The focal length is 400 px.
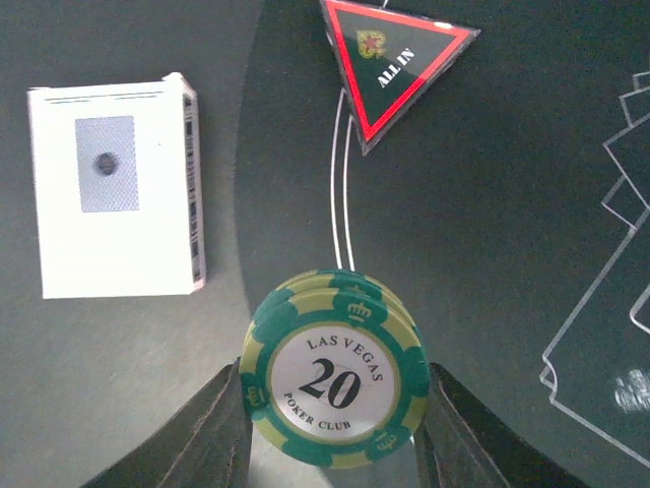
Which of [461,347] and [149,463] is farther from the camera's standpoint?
[461,347]

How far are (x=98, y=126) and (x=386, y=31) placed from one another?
4.97 inches

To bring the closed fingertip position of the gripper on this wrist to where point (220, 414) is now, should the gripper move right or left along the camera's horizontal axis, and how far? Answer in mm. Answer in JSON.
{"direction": "left", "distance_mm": 20}

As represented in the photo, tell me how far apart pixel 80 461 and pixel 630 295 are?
269mm

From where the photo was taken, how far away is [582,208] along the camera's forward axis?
0.568 ft

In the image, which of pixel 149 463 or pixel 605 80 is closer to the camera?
pixel 149 463

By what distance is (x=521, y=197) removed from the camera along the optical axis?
0.17 meters

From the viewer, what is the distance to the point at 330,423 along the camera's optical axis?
3.18 inches

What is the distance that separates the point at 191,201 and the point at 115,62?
0.08 m

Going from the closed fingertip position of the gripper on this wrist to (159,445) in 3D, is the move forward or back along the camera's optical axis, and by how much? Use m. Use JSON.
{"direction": "back", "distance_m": 0.039}

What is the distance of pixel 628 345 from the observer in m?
0.17

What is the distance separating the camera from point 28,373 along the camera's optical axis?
0.19 m

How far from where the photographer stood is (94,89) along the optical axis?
0.538ft

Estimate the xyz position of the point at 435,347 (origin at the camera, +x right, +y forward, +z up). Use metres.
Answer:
(0.052, 0.180, -0.046)

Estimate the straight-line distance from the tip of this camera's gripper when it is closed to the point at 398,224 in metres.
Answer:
0.10

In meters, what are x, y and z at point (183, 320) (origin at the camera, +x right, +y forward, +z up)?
(-0.064, 0.186, -0.035)

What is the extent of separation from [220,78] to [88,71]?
0.204 feet

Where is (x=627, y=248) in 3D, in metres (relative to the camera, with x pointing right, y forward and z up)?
(0.135, 0.173, -0.001)

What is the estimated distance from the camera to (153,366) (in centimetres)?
18.8

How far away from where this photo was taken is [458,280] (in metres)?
0.18

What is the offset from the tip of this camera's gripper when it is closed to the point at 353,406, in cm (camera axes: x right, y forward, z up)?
(0.4, -1.6, 0.1)

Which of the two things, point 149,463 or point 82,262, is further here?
point 82,262

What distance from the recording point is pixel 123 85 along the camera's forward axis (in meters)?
0.16

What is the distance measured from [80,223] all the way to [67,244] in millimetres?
11

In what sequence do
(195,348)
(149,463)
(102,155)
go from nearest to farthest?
(149,463), (102,155), (195,348)

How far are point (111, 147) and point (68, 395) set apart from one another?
122 mm

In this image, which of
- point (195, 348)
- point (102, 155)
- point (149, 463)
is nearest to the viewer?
point (149, 463)
